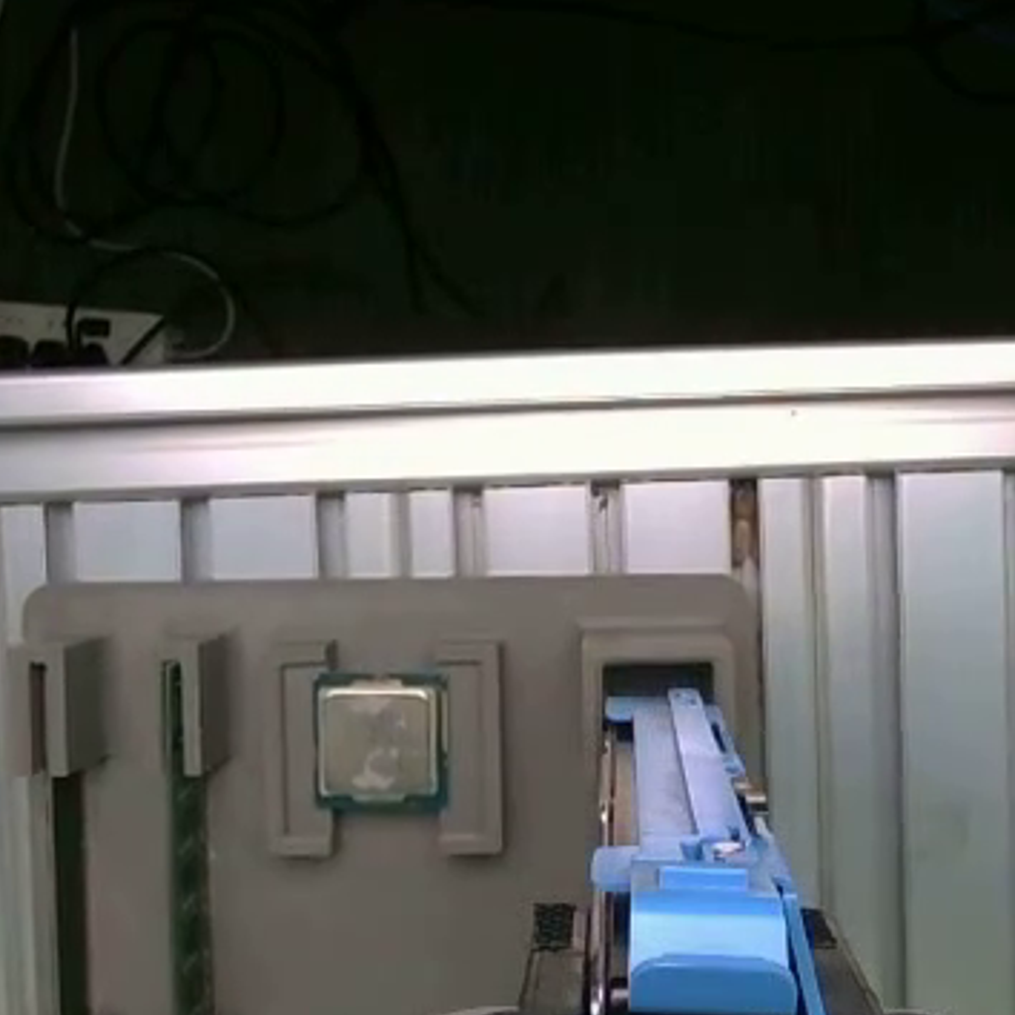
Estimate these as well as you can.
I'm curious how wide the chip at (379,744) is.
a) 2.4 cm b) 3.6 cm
b
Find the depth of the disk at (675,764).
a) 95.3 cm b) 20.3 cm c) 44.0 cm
b
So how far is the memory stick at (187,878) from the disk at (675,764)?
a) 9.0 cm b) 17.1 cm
b
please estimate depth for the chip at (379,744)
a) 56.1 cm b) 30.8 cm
b
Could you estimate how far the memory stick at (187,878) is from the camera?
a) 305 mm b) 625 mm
a
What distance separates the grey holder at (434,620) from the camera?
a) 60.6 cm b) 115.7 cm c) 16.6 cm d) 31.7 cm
d
